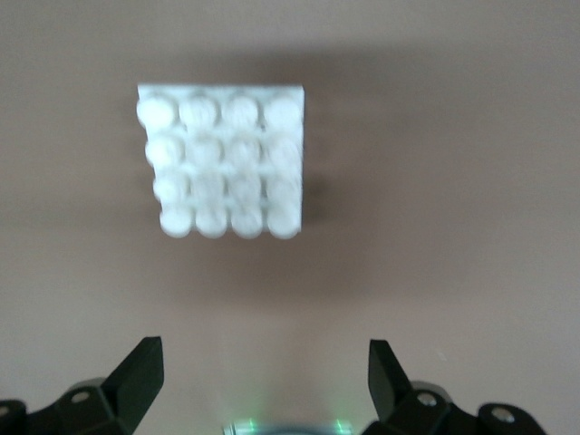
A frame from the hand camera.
Distance from the fingertips to the block @ (224, 147): 17.3cm.
